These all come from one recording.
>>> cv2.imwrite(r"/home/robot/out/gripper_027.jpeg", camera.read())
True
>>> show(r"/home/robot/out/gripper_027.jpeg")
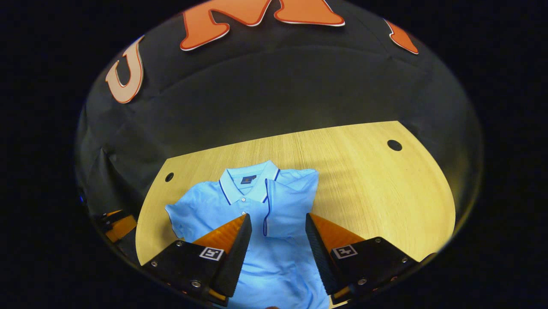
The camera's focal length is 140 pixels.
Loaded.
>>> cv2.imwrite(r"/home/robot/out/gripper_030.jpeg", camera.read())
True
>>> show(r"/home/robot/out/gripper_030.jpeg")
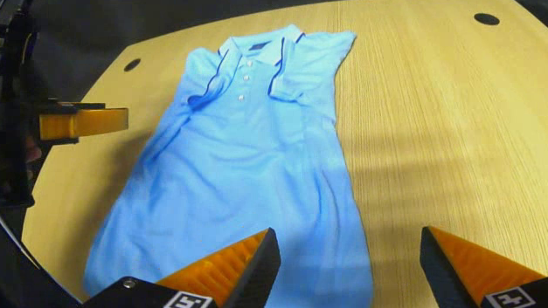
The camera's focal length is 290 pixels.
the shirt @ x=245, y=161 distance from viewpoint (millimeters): 321
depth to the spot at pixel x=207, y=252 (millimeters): 266
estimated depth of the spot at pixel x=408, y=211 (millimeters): 230
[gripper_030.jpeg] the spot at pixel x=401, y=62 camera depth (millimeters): 353
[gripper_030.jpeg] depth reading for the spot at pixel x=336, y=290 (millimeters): 207
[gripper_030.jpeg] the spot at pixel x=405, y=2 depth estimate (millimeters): 464
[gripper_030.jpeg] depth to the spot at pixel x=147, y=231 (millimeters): 299
